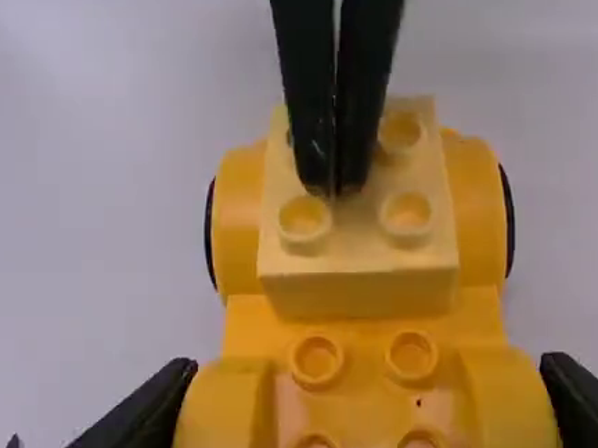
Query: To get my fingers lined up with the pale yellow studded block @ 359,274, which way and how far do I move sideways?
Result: 0.3 centimetres left
